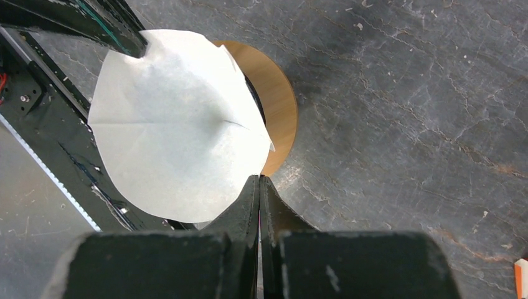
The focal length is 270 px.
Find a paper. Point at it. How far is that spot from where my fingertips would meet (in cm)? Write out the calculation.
Where the fingertips would meet: at (259, 181), depth ≈ 14.9 cm
Paper: at (175, 119), depth ≈ 17.8 cm
Forward = object depth - fingertip depth = 17.8 - 14.9 = 2.9 cm
Right of the fingertips ≈ -5.6 cm
Down from the fingertips ≈ -3.8 cm
Straight-line distance = √(forward² + right² + down²) = √(2.9² + (-5.6)² + (-3.8)²) = 7.4 cm
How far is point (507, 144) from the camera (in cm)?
29.8
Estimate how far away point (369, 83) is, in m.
0.32
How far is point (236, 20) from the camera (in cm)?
33.8
